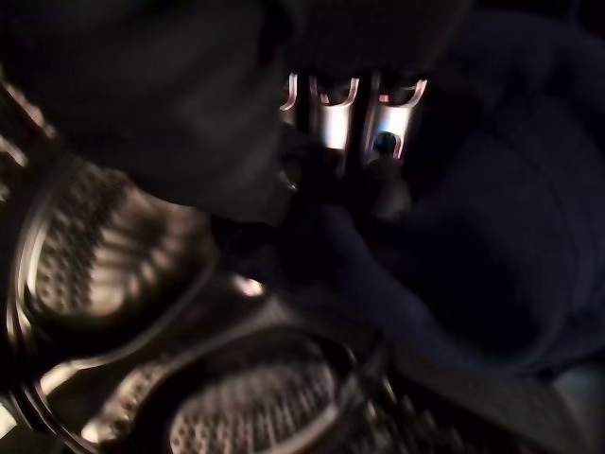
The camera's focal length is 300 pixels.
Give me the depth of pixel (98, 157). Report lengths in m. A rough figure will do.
0.07 meters, roughly.
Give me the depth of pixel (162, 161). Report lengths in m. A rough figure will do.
0.07 meters, roughly.
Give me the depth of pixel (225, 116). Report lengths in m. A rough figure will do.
0.06 meters, roughly.
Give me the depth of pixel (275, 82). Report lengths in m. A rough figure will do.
0.06 meters, roughly.
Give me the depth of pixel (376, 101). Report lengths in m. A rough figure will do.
0.08 meters, roughly.
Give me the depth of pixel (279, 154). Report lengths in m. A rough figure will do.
0.08 meters, roughly.
